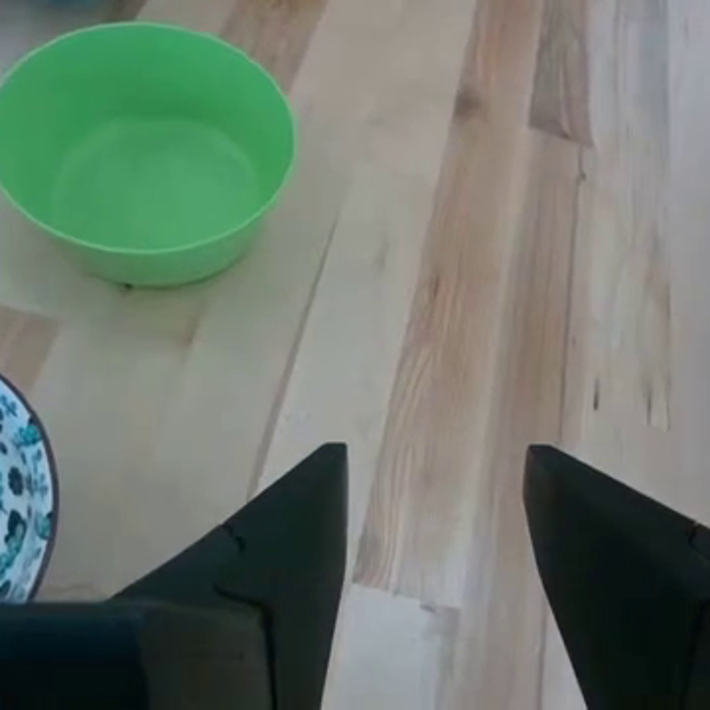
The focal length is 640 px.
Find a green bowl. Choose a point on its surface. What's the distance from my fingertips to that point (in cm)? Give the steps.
Where the fingertips would meet: at (438, 469), depth: about 10.9 cm
Green bowl: at (139, 127), depth: about 30.3 cm
Forward = object depth - fingertip depth = 30.3 - 10.9 = 19.4 cm
Right of the fingertips: about -12.4 cm
Down from the fingertips: about -13.0 cm
Distance = sqrt(forward^2 + right^2 + down^2) = sqrt(19.4^2 + (-12.4)^2 + (-13.0)^2) = 26.4 cm
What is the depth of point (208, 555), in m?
0.068
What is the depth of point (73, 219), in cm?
27.8
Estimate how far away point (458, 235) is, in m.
0.319
